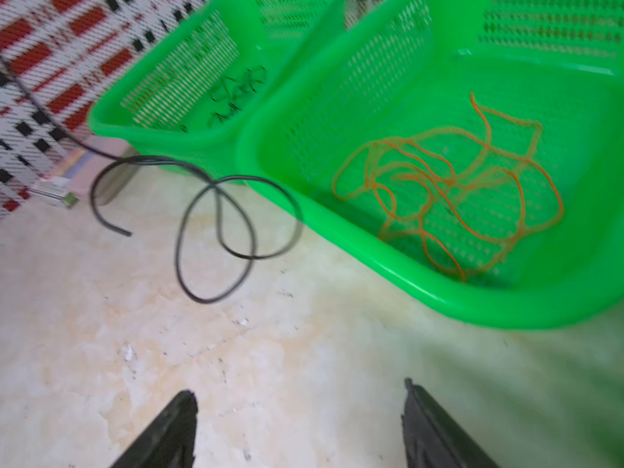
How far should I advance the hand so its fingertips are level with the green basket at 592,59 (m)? The green basket at 592,59: 0.290 m.
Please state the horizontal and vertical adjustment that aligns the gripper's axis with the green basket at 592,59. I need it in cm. It's 30.0 cm to the right and 11.2 cm up.
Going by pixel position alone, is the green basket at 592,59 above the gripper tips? Yes.
